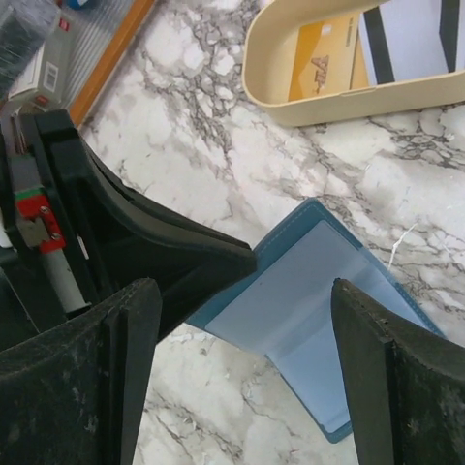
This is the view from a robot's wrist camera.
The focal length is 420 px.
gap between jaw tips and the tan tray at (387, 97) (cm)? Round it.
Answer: Approximately 20 cm.
